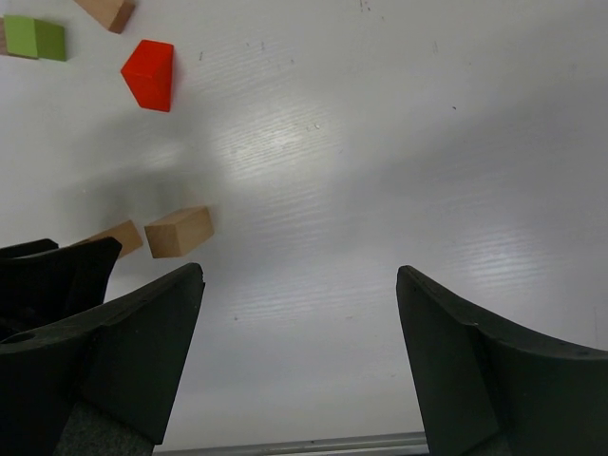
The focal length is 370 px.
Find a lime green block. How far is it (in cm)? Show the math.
Position in the image: (34, 38)
Edge pixels: (33, 57), (36, 19)
Size in pixels = √((36 - 33)² + (57 - 19)²) = 38 px
Real size ≈ 2.5 cm
Distance = focal length × real size / size in pixels = 370 × 2.5 / 38 = 24.3 cm
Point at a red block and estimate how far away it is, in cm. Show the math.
Position in the image: (146, 71)
Edge pixels: (144, 107), (148, 40)
Size in pixels = √((148 - 144)² + (107 - 40)²) = 67 px
Real size ≈ 4.7 cm
Distance = focal length × real size / size in pixels = 370 × 4.7 / 67 = 26.0 cm
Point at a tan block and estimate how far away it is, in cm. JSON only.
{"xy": [125, 233], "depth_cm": 30.7}
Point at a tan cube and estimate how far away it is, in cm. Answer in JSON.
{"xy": [180, 232], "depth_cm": 25.8}
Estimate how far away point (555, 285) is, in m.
0.26
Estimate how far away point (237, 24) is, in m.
0.25
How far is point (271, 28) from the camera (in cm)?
25.0
